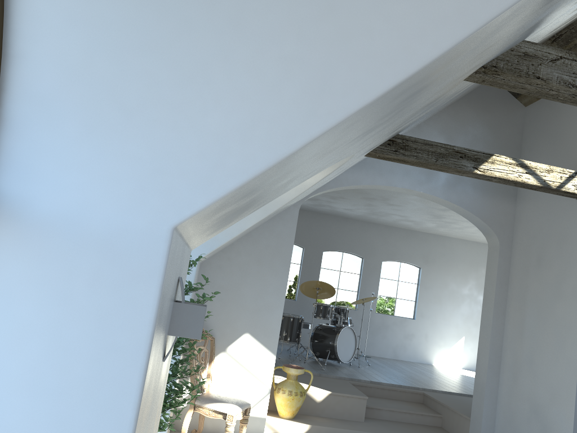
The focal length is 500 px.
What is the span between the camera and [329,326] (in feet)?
29.1

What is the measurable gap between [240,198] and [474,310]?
11.1 m

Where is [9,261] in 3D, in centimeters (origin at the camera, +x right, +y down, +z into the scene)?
(-71, 12, 128)

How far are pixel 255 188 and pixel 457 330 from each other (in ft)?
35.7

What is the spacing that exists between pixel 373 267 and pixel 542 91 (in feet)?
27.9

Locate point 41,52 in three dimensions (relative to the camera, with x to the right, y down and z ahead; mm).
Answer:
(-633, -421, 1279)

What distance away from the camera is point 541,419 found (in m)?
5.22

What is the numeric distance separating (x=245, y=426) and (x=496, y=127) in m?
4.72

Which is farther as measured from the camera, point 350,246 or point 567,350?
point 350,246

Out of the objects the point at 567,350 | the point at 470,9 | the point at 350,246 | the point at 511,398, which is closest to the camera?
the point at 470,9

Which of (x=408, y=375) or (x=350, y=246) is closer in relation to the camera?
(x=408, y=375)

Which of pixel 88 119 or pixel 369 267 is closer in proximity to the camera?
pixel 88 119

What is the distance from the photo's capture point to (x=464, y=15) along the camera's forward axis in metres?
1.29

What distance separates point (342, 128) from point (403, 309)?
10451mm

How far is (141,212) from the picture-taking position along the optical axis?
135 centimetres

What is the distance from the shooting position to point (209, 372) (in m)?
5.39

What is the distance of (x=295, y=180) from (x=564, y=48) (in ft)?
14.8

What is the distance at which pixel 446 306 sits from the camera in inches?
451

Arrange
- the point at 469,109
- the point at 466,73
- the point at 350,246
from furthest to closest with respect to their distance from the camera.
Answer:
the point at 350,246 → the point at 469,109 → the point at 466,73

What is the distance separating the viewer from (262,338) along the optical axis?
223 inches

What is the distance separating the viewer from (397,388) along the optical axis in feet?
24.6

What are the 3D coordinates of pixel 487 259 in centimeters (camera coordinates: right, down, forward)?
(258, 55, 646)

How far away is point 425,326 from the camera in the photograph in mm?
11336
